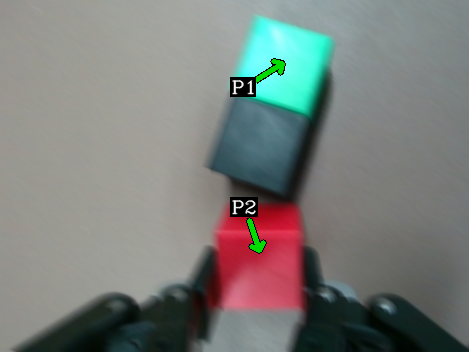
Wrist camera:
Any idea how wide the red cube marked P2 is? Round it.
3 centimetres
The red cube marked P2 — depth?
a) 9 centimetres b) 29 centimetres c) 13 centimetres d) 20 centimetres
c) 13 centimetres
